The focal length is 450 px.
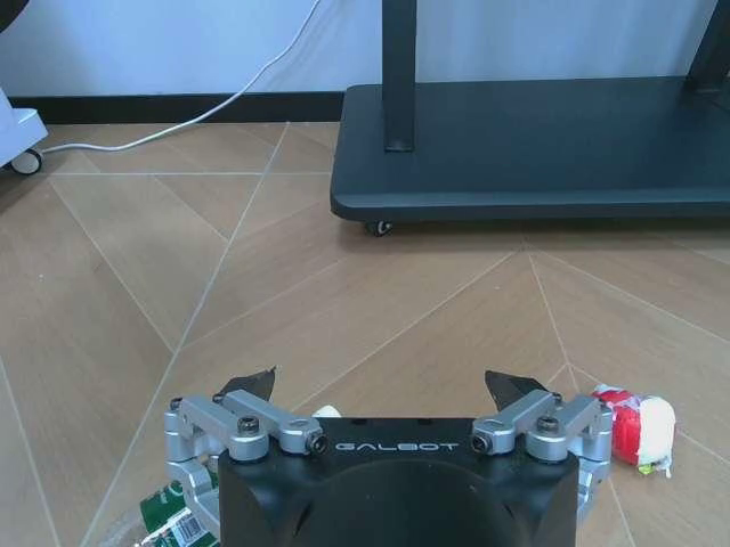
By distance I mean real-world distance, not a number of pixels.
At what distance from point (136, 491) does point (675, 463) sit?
43.4 centimetres

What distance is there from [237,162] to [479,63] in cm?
49.0

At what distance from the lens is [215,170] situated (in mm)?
780

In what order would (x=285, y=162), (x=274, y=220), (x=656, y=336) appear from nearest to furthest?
(x=656, y=336), (x=274, y=220), (x=285, y=162)

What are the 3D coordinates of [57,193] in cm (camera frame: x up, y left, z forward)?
(14.0, 50.4, 73.9)

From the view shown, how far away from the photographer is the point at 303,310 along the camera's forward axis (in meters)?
0.507

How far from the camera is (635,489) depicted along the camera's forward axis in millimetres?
343

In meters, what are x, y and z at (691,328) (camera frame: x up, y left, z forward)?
(-0.055, -0.347, 0.463)

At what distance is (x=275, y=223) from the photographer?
2.116 feet

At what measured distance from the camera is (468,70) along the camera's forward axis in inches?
33.41

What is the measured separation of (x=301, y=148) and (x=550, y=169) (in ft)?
1.498

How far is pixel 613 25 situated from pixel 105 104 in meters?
1.005

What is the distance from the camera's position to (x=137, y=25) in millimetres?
846

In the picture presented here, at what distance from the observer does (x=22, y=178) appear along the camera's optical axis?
78.3 centimetres

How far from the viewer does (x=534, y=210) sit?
51.6cm

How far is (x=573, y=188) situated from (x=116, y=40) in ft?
2.882

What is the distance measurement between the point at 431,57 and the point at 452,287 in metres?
0.530

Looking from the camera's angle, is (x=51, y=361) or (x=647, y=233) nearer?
(x=51, y=361)

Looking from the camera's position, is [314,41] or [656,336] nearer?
[656,336]

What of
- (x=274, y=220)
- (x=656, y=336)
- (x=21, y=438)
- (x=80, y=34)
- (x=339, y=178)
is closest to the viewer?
(x=21, y=438)

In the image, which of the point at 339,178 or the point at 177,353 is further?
the point at 339,178

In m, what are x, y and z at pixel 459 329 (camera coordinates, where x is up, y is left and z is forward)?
(-0.057, -0.105, 0.476)

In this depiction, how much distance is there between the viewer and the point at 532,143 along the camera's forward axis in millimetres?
618
